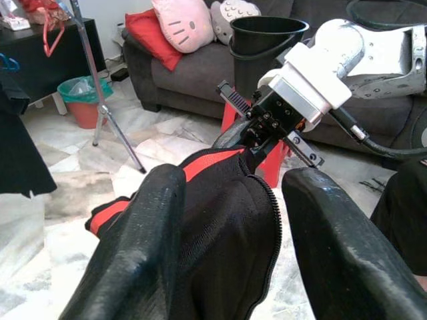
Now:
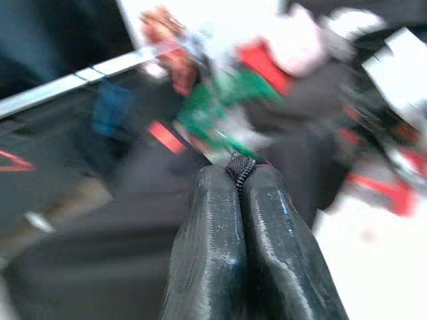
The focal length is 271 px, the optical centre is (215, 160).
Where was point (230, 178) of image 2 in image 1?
on the gripper
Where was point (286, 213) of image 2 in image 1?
on the gripper
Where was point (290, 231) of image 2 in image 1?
on the gripper
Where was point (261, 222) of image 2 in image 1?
on the gripper
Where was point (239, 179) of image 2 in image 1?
on the gripper
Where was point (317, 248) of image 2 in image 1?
on the gripper
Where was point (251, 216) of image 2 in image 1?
on the gripper
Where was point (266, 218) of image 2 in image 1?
on the gripper
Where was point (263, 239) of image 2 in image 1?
on the gripper
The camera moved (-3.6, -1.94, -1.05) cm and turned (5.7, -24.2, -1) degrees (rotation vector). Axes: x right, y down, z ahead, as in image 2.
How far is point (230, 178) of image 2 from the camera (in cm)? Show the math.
Match in image 1: it moves with the camera, so can't triangulate
Depth by eye ≈ 8.1 cm
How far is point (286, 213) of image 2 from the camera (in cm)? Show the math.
Match in image 1: it moves with the camera, so can't triangulate
Depth by eye ≈ 6.1 cm
